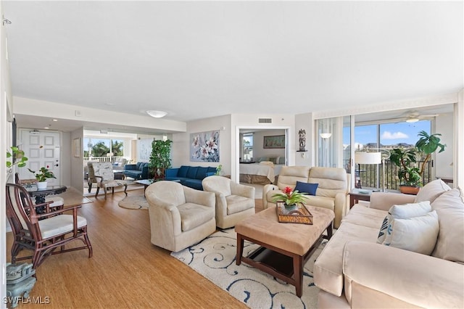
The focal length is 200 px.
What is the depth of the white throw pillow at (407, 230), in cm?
130.1
